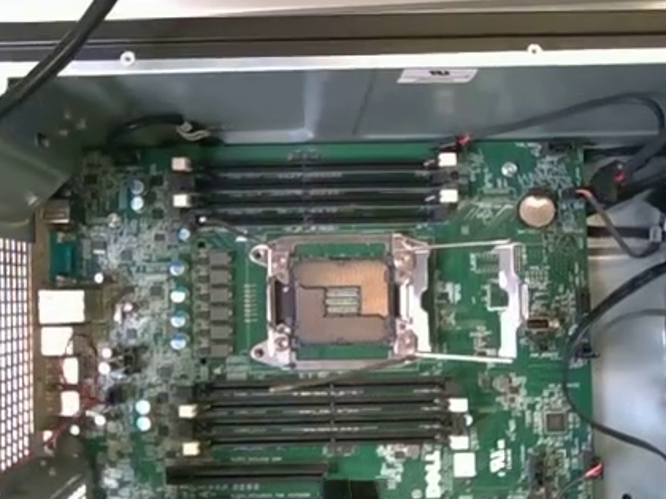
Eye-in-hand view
I'm curious how wide the CPU socket at (344, 309) is.
The real width of the CPU socket at (344, 309) is roughly 0.086 metres.
Tell me how far into the scene the CPU socket at (344, 309) sits, measured from the camera.
Seen from the camera, the CPU socket at (344, 309) lies at a depth of 0.356 metres.
Estimate the distance between the camera and the motherboard at (313, 312).
The distance between the lens and the motherboard at (313, 312) is 0.355 metres.
